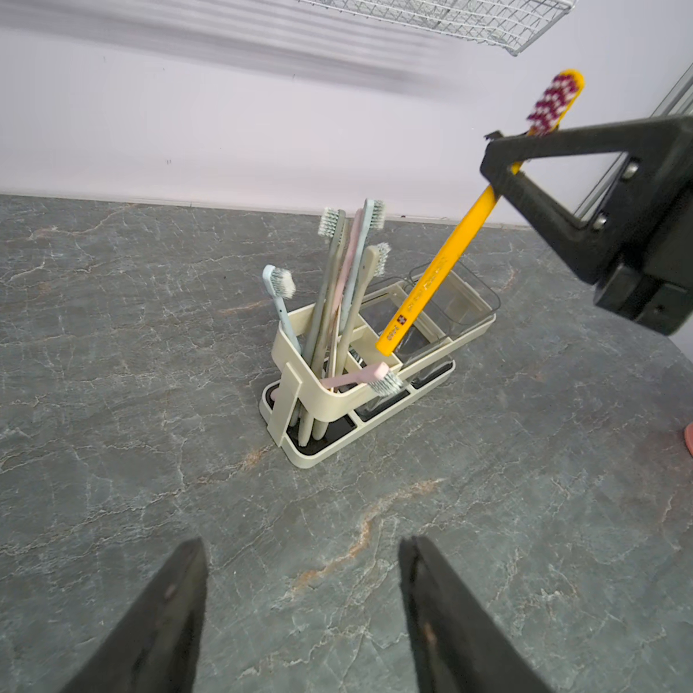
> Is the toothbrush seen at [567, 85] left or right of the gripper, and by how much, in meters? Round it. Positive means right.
0.12
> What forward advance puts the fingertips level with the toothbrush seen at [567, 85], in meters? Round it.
0.14
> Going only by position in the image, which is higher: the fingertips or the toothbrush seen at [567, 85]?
the toothbrush seen at [567, 85]
